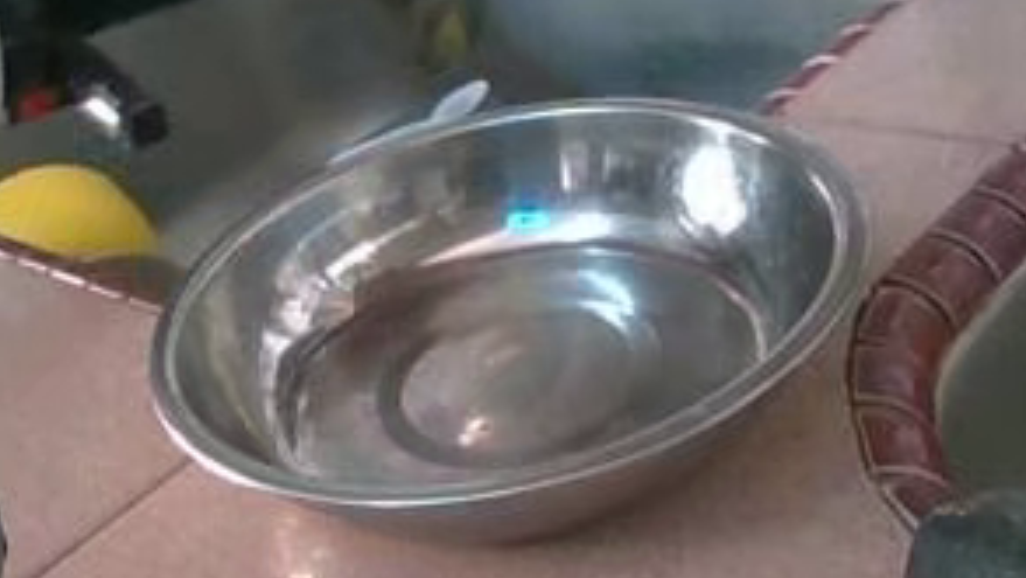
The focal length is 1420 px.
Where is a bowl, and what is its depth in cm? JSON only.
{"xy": [498, 320], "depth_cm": 32.7}
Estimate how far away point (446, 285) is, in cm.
33.5
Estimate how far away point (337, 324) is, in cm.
32.9
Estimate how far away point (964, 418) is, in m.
0.30
